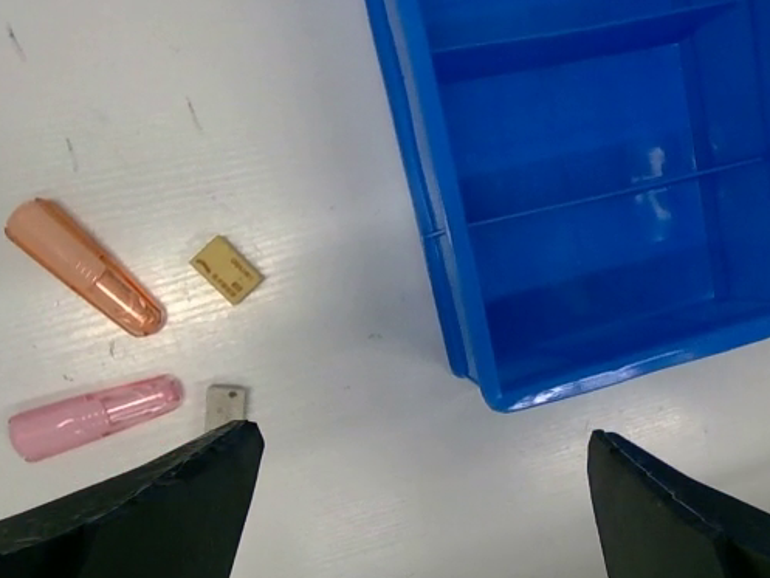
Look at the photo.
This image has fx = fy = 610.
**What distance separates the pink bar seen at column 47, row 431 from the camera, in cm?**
Roughly 31.4 centimetres.

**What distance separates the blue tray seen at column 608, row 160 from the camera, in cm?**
Roughly 37.0 centimetres.

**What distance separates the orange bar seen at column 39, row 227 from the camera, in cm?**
Roughly 30.0 centimetres.

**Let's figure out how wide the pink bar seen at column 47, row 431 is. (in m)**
Maybe 0.023 metres.

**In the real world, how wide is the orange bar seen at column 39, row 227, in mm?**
It's about 26 millimetres across.

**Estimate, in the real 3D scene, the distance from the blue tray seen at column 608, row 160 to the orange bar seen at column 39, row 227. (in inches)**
Around 12.4 inches, point to point.

